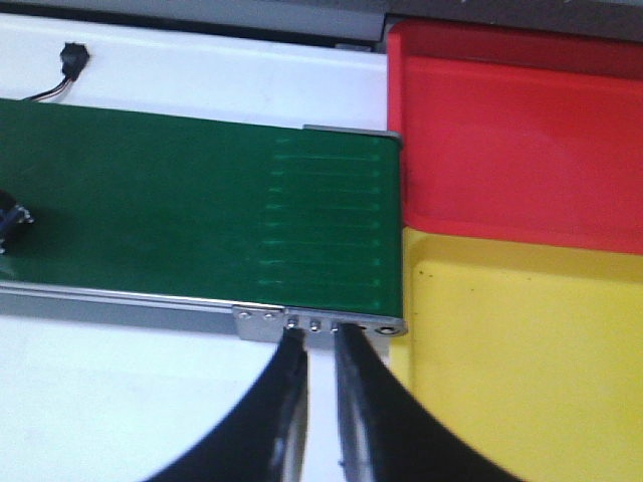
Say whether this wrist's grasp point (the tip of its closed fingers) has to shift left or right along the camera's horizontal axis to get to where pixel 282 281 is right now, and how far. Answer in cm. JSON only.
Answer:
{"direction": "left", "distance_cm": 2.6}

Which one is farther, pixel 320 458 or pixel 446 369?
pixel 446 369

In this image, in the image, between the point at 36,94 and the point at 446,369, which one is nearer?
the point at 446,369

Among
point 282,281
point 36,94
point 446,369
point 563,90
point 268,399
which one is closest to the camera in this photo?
point 268,399

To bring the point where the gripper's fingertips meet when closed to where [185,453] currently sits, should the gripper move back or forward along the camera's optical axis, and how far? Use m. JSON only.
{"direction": "back", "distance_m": 0.050}

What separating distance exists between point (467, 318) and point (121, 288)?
25.4 cm

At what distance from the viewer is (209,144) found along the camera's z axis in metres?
0.373

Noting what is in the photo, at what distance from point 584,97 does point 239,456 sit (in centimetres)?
55.2

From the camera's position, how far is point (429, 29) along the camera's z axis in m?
0.503

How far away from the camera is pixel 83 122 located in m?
0.375

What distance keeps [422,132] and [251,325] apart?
255 millimetres

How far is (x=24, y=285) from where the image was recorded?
0.313 meters

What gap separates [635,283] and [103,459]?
1.383 feet

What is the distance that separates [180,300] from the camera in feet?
1.036

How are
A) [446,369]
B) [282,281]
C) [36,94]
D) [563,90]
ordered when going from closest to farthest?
1. [282,281]
2. [446,369]
3. [36,94]
4. [563,90]

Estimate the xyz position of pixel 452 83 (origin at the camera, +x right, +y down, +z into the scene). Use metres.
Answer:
(0.138, -0.150, 0.511)

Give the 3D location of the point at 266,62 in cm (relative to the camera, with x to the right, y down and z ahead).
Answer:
(-5.4, -17.3, 51.7)

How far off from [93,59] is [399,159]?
1.106ft

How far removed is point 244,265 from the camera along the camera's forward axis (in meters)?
0.327

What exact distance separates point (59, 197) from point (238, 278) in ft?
0.455

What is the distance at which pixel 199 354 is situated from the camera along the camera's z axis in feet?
1.200

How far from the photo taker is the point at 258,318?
32.9 centimetres

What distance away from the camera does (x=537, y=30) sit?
1.642 ft

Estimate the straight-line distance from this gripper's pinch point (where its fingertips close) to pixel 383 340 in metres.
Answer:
0.245

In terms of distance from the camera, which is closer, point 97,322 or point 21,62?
point 97,322

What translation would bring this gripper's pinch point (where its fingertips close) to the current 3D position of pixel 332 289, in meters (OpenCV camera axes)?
(0.006, 0.008, 0.206)

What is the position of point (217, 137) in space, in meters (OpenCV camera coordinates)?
(-0.077, -0.070, 0.377)
